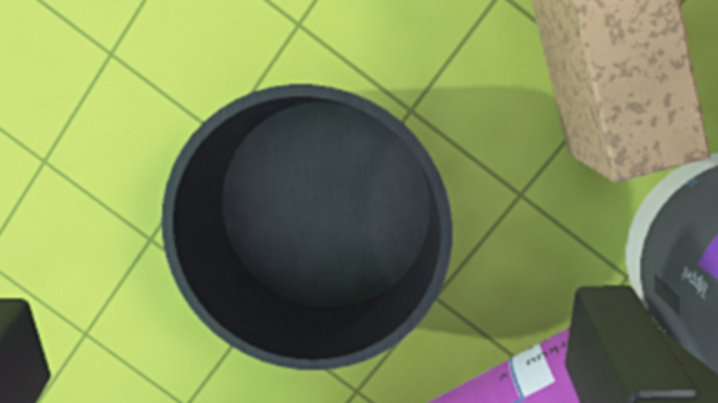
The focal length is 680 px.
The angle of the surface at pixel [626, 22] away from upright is 90°.
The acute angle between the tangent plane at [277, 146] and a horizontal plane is 0°.
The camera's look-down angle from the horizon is 77°.
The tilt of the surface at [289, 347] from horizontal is 85°.
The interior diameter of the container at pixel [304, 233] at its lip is 7 cm.
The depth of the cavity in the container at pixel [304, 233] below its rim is 3 cm.
